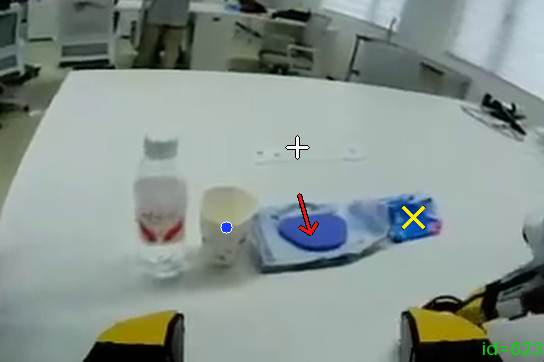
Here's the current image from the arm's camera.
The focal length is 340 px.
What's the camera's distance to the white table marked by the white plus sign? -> Approximately 74.5 centimeters.
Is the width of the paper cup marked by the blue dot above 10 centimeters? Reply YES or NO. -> NO.
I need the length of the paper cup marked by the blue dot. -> Approximately 9.7 centimeters.
